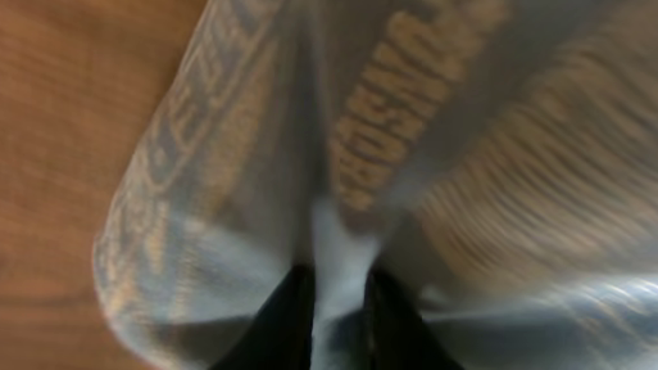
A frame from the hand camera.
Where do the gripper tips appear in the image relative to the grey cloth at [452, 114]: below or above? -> Below
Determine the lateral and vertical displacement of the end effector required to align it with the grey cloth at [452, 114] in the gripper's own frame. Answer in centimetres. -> right: 2.7 / up: 3.4
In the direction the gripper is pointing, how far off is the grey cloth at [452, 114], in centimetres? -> 2.0
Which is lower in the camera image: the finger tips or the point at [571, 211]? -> The finger tips
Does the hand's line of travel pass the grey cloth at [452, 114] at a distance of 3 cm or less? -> Nope
